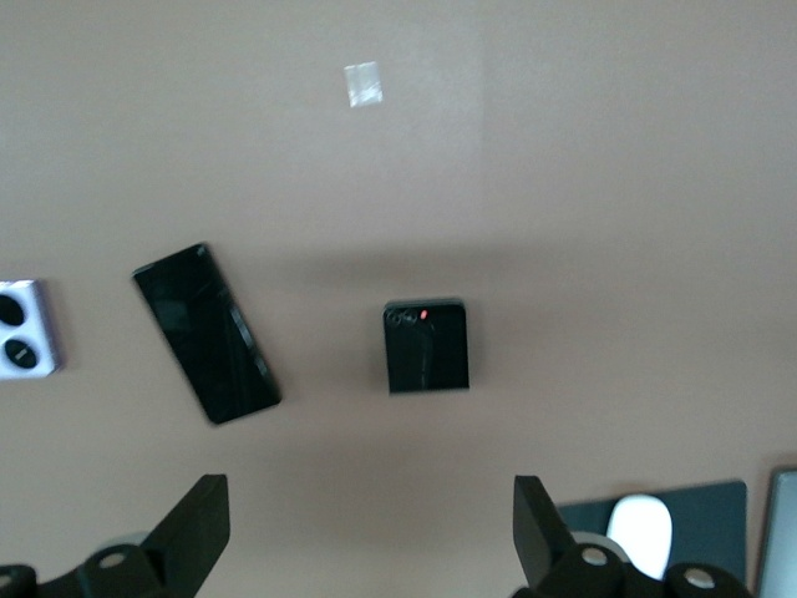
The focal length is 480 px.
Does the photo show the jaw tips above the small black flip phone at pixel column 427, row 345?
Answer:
No
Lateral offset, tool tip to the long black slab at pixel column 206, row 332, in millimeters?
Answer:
Left: 161 mm
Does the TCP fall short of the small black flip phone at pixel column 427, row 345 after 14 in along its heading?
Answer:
No
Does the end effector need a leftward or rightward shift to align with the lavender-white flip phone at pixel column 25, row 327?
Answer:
Left
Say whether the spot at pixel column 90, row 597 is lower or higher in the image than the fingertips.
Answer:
Lower
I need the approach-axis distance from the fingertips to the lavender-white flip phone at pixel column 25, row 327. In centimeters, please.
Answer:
25.2 cm
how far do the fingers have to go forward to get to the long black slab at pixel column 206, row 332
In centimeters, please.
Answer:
25.7 cm
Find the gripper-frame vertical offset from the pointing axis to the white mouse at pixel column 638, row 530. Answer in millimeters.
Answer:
Down: 183 mm
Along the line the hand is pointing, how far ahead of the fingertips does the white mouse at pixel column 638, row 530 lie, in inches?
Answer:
11.3 in
